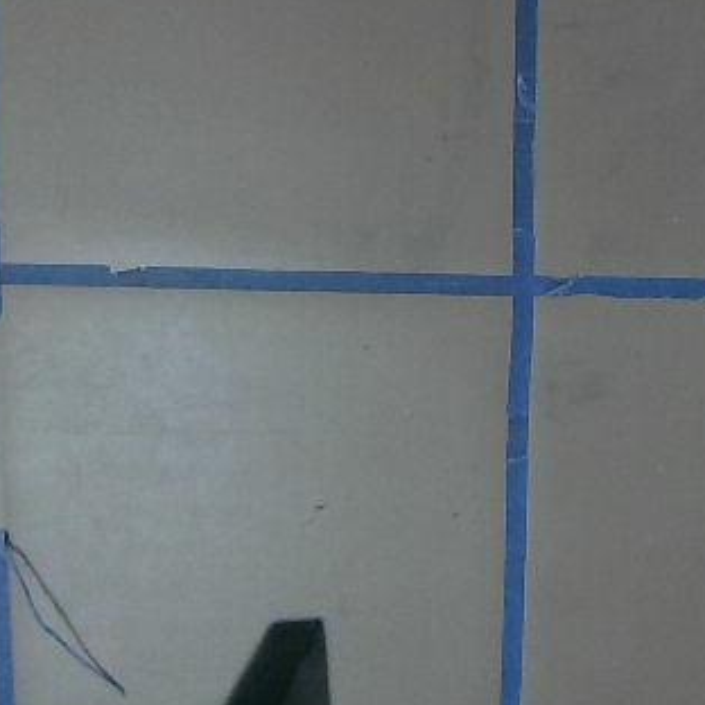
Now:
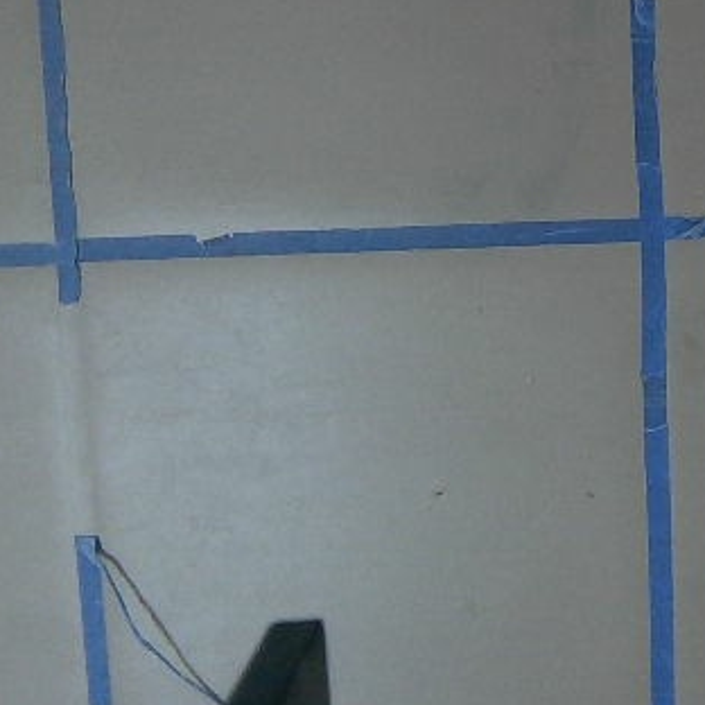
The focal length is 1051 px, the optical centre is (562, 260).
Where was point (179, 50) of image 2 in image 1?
[103, 99]
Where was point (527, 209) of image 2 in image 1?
[413, 261]
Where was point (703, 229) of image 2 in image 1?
[569, 288]
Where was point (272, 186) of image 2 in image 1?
[183, 227]
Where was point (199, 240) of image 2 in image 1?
[113, 271]
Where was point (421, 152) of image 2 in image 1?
[320, 205]
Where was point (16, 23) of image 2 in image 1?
out of view
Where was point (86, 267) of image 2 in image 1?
[7, 289]
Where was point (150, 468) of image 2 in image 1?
[58, 473]
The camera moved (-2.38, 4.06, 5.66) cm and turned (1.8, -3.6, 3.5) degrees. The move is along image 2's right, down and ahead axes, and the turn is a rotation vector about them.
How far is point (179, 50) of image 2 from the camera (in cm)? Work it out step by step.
In image 1: (103, 99)
Lens distortion: small
Without the rotation = (103, 99) rotated by (-1.8, 3.6, -3.5) degrees = (174, 162)
Disparity in y = 162 − 50 = 112 px
Pixels from centre = 162 − 260 = -98 px
Depth = (focal length × move down − pixels from centre × move ahead) ÷ disparity = (1051 × 4.06 − (-98) × 5.66) ÷ 112 = (4267.06 − (-554.68)) ÷ 112 = 4821.74 ÷ 112 = 43.1 cm
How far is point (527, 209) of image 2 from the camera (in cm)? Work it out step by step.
In image 1: (413, 261)
Lens distortion: small
Without the rotation = (413, 261) rotated by (-1.8, 3.6, -3.5) degrees = (481, 301)
Disparity in y = 301 − 209 = 92 px
Pixels from centre = 301 − 260 = 41 px
Depth = (focal length × move down − pixels from centre × move ahead) ÷ disparity = (1051 × 4.06 − 41 × 5.66) ÷ 92 = (4267.06 − 232.06) ÷ 92 = 4035 ÷ 92 = 43.9 cm
